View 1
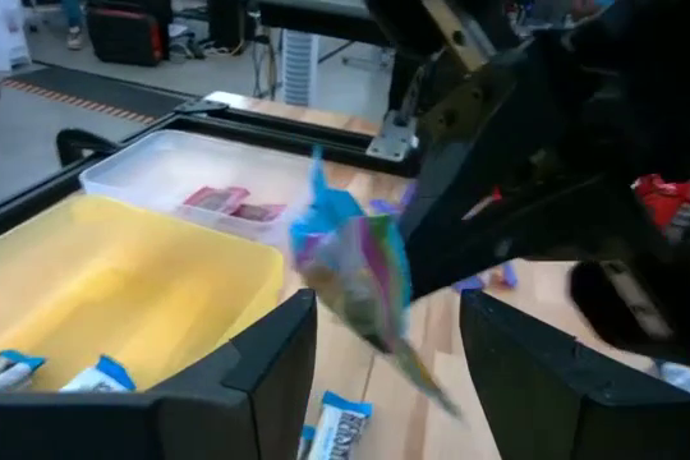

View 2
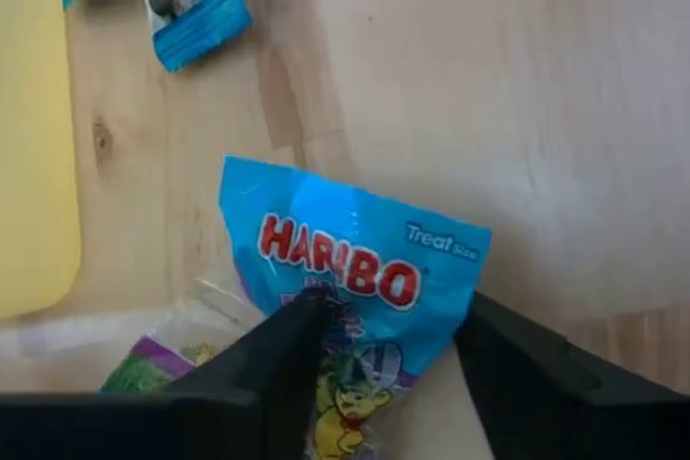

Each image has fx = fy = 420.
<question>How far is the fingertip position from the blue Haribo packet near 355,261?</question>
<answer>0.024 metres.</answer>
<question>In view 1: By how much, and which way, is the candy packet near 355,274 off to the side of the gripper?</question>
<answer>0.009 metres to the left.</answer>
